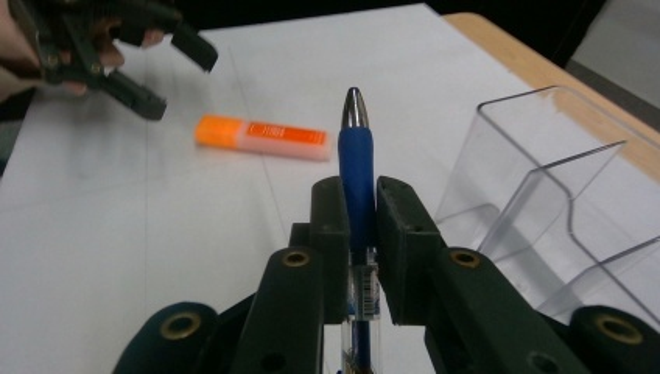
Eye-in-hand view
Query: depth from camera for the spot at pixel (x=530, y=289)
A) 13 in
B) 7 in
Result: B
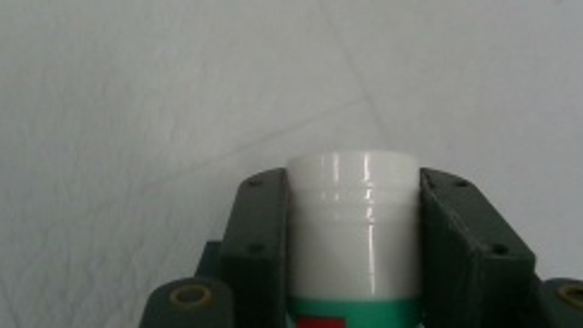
Query: depth from camera for the spot at pixel (x=152, y=175)
A) 3 in
B) 5 in
Result: B
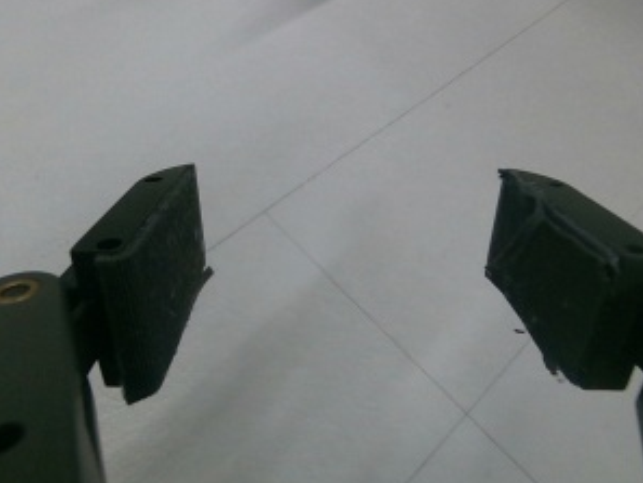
Query: depth from camera for the spot at pixel (x=247, y=141)
A) 7 in
B) 3 in
Result: A
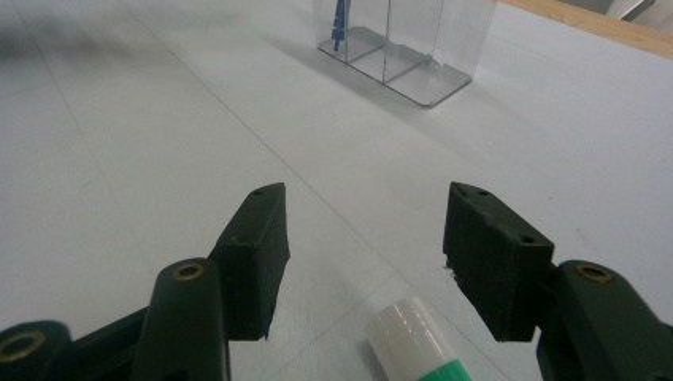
Query: depth from camera for the spot at pixel (x=427, y=232)
A) 2 in
B) 4 in
C) 7 in
D) 12 in
Result: C
